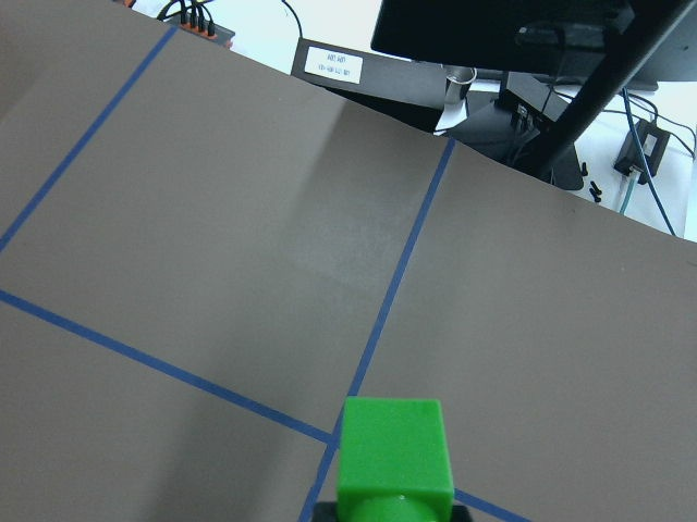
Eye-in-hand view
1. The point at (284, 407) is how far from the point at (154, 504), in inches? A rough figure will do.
6
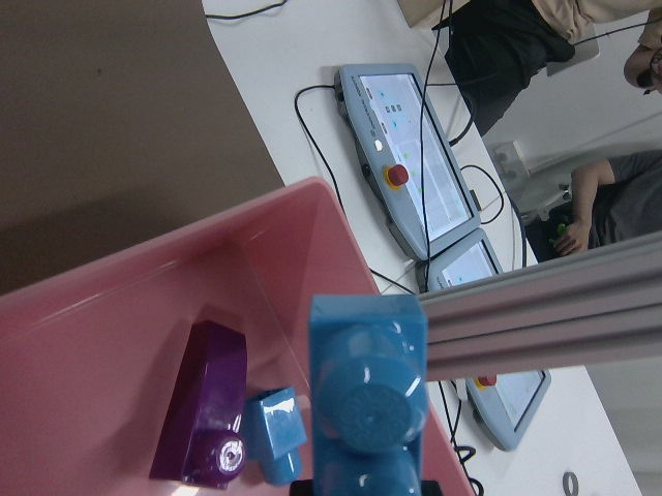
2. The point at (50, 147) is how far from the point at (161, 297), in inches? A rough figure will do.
5
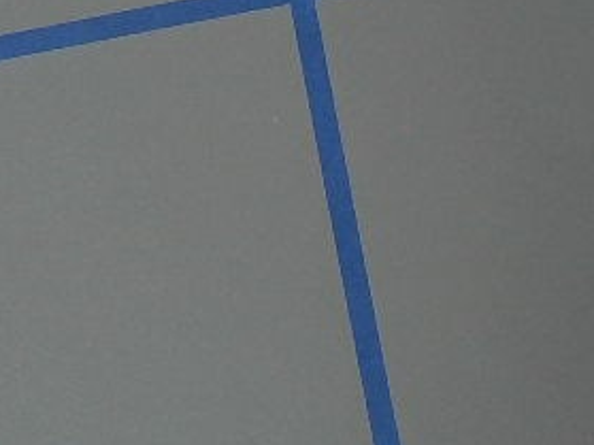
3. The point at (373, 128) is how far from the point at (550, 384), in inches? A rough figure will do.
5
